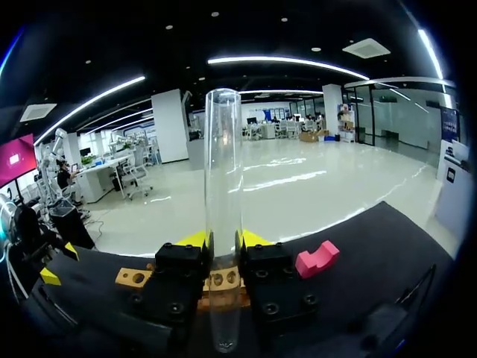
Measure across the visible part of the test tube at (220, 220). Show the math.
Physical size ≈ 2.0 cm
Opposite edges: (206, 221), (241, 220)
Size in pixels = √((241 − 206)² + (221 − 220)²) = 35 px
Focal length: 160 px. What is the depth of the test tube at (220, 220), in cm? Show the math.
Distance = focal length × physical size ÷ size in pixels = 160 × 2.0 ÷ 35 = 9.1 cm
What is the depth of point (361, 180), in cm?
208.1
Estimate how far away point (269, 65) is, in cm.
377.0
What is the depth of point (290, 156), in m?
3.967
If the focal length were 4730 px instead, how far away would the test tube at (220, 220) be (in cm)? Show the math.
Distance = focal length × physical size ÷ size in pixels = 4730 × 2.0 ÷ 35 = 270.3 cm
